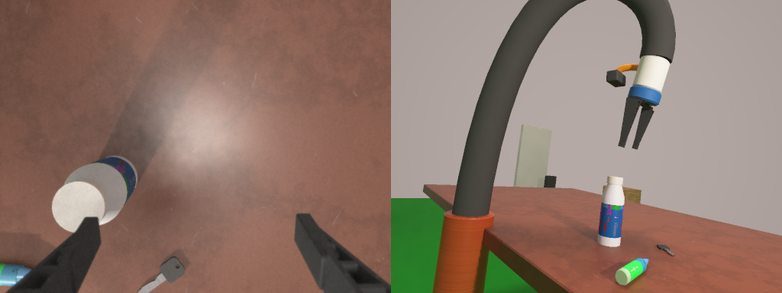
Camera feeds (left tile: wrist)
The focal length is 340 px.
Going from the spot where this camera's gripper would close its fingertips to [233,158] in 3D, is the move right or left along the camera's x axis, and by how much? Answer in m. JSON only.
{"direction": "right", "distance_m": 0.035}

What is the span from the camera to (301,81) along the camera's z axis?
0.33m

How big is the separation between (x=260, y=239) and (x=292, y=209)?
4.3 cm

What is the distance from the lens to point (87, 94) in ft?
1.03

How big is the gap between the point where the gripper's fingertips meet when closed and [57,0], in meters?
0.27

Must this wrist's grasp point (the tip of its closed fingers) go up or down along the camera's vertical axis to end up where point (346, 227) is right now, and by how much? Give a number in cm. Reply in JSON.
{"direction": "down", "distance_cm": 4.6}

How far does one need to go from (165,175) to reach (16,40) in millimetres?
182

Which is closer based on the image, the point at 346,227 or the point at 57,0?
the point at 57,0

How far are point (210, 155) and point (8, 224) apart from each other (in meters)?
0.20

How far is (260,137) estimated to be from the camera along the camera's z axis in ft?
1.07

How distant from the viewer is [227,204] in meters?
0.33

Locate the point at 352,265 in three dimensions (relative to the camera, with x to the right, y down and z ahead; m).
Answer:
(0.047, 0.036, 0.103)

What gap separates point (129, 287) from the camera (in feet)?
1.07

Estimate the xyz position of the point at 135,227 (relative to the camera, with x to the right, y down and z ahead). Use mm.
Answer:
(-56, 77, 324)

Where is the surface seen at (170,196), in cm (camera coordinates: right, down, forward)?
(-2.3, 4.7, 32.4)

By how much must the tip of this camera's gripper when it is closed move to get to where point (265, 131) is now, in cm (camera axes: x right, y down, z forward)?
(6.7, -4.8, 18.8)

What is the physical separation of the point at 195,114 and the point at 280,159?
92mm

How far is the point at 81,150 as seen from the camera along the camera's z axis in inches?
12.49

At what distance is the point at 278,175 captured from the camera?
1.083 feet

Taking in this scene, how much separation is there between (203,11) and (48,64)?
150 mm

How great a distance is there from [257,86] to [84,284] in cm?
24.8

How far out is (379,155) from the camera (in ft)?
1.10

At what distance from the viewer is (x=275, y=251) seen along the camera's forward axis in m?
0.33
